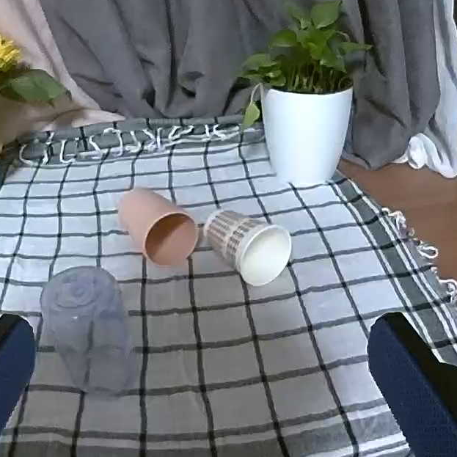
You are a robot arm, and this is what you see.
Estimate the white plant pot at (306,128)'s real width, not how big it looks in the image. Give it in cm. Around 12.4 cm.
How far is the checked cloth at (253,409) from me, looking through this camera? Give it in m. Around 0.377 m.
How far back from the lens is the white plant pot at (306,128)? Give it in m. Around 0.640 m.
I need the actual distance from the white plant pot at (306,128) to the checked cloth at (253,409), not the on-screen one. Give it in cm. Around 40.6 cm.
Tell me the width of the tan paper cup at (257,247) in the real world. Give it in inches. Around 2.4 in.
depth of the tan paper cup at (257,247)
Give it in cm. Around 50.3 cm.
